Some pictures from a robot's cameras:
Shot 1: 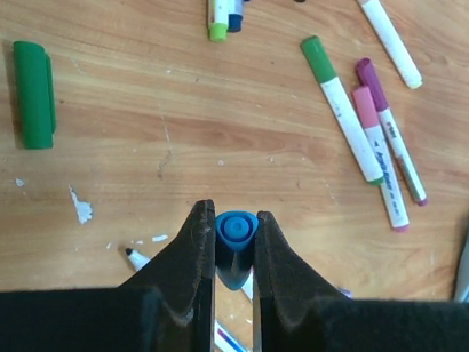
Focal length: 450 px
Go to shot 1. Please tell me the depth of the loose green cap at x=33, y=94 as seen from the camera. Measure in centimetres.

That's 17.3 cm.

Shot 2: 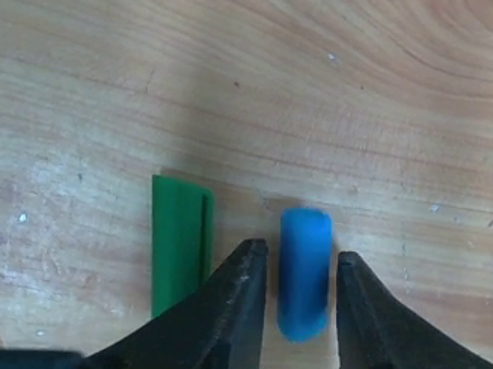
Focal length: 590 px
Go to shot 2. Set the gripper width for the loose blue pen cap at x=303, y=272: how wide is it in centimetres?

I'd estimate 1.2 cm.

